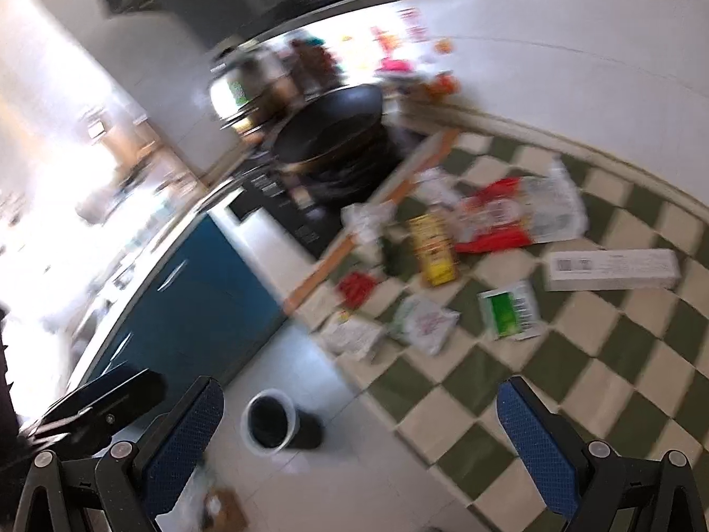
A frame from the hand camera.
(1) If the wrist camera rolled 180 degrees about its lens axis, on which side of the green sachet at pixel (x=510, y=310) would the red wrapper appear, left or right?
Solution: right
(2) After an up-down flip of the picture, where would the red wrapper sit relative to the green sachet at pixel (x=510, y=310): right or left?
Solution: left
